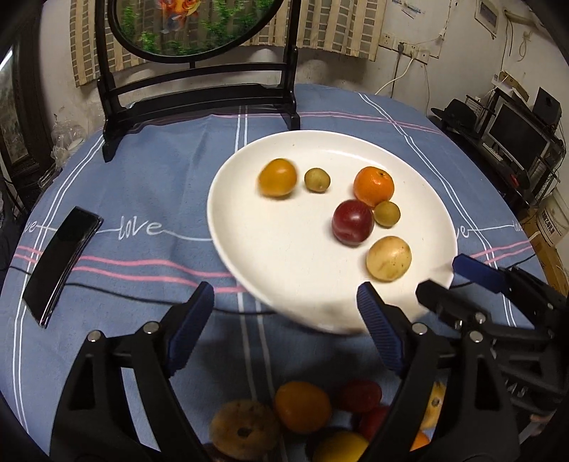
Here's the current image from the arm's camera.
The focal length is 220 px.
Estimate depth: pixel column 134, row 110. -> 294 millimetres or so.
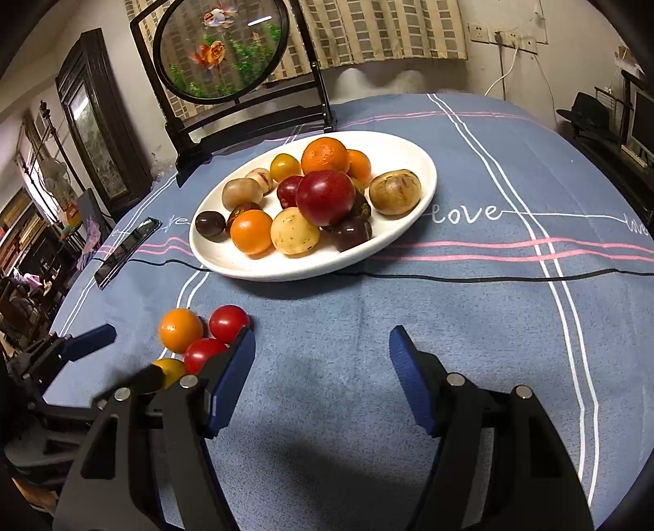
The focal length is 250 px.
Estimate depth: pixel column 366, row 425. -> 111 millimetres or so.
